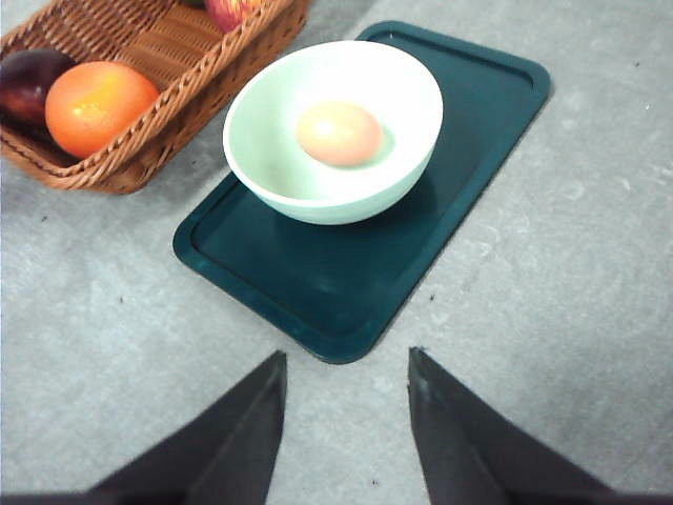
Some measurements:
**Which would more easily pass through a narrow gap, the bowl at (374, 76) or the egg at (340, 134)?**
The egg.

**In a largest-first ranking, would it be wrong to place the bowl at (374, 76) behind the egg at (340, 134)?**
Yes.

